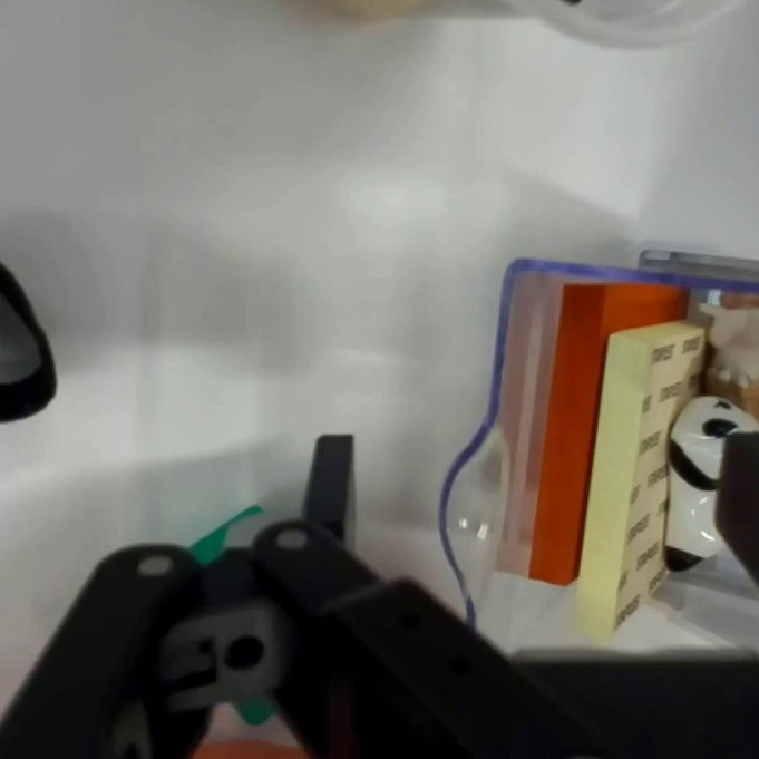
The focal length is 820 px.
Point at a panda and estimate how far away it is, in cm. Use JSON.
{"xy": [690, 470], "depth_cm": 23.1}
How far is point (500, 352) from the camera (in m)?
0.230
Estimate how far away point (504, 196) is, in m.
0.220
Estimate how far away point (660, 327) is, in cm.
22.5
